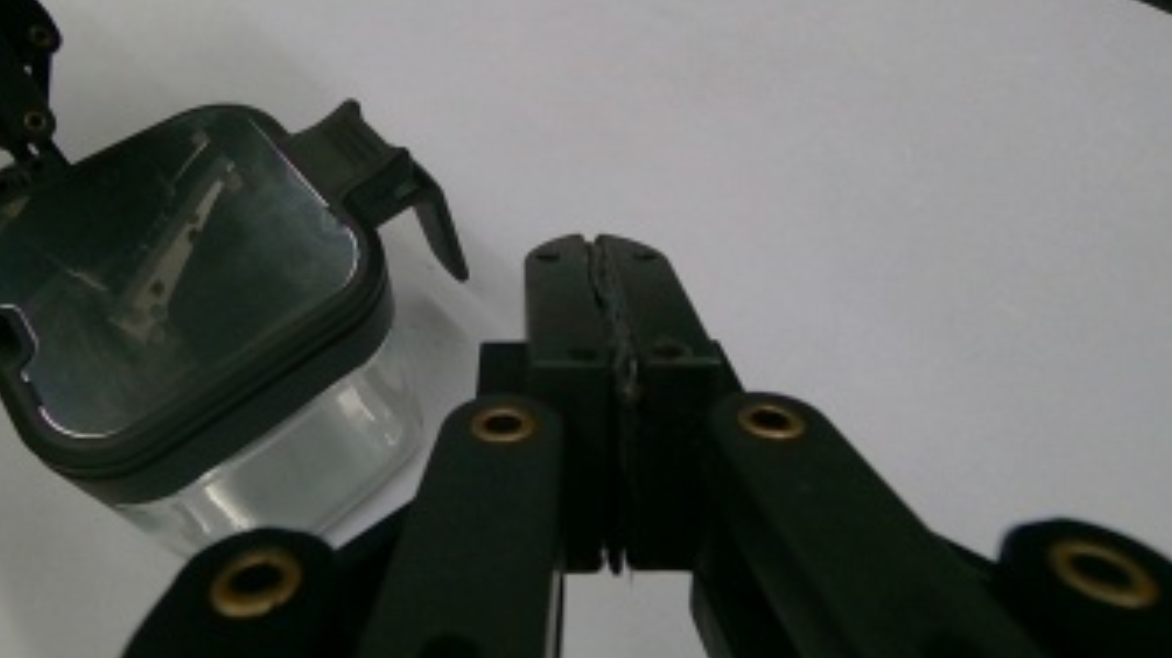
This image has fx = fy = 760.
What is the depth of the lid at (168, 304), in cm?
14.5
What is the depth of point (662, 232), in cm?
26.5
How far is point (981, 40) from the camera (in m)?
0.33
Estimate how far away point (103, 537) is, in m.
0.20
